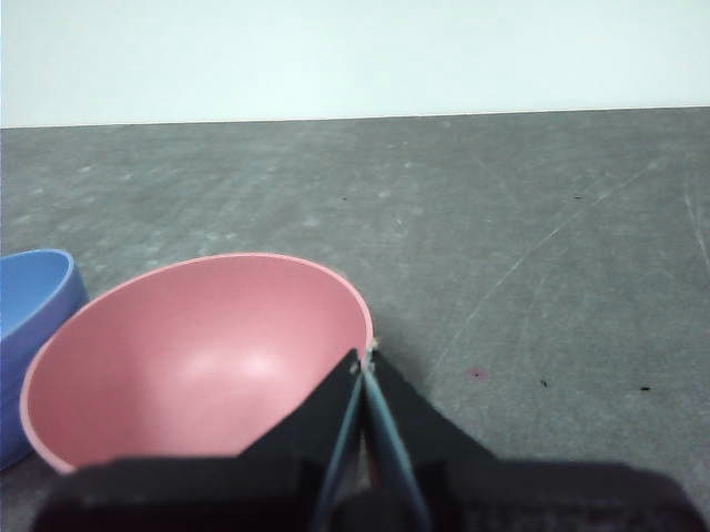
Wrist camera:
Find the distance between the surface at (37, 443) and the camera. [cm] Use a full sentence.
The camera is separated from the surface at (37, 443) by 15.4 cm.
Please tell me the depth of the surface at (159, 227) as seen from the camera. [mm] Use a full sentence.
Seen from the camera, the surface at (159, 227) lies at a depth of 499 mm.
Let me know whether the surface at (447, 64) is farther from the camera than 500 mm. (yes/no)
Yes
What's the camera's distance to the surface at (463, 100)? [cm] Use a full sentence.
The estimated depth of the surface at (463, 100) from the camera is 73.7 cm.
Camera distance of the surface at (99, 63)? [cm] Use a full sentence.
The range from the camera to the surface at (99, 63) is 80.2 cm.
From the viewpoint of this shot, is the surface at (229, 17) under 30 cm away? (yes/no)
No
